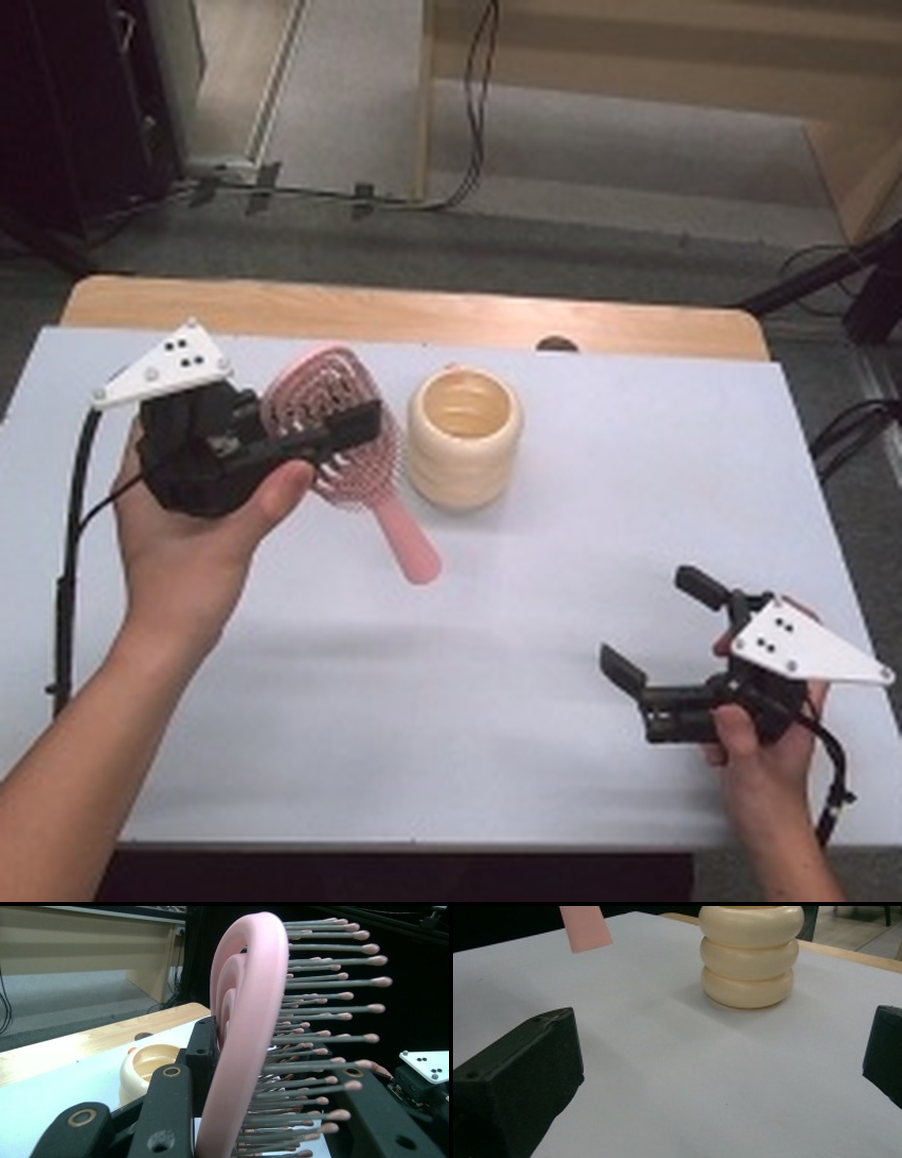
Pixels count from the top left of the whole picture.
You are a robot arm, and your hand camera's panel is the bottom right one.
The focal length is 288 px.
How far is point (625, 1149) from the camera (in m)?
0.173
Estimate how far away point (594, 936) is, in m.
0.201
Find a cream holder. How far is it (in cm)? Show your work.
Position in the image: (752, 949)
Endpoints: (700, 951), (798, 951)
Size in pixels = 798 - 700 = 98 px
Real size ≈ 9.7 cm
Depth = focal length * real size / size in pixels = 288 * 9.7 / 98 = 28.5 cm
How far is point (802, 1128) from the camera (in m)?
0.181
